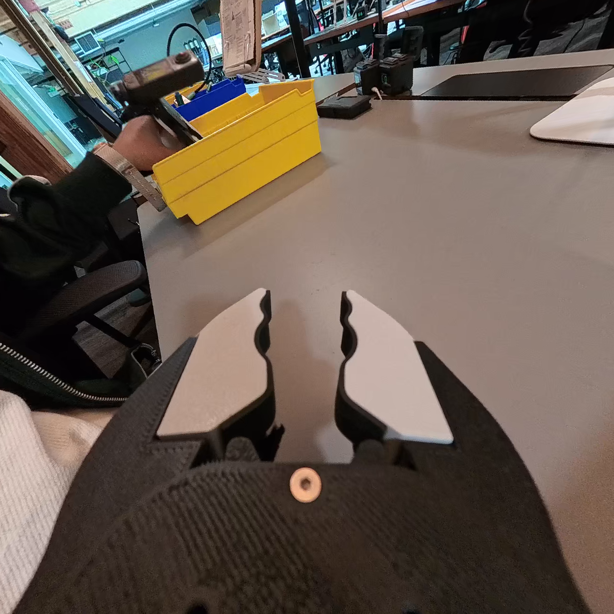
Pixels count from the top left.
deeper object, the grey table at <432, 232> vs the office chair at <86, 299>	The office chair.
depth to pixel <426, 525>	4.5 cm.
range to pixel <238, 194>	43.8 cm.
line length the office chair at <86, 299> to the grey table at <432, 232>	42.2 cm.
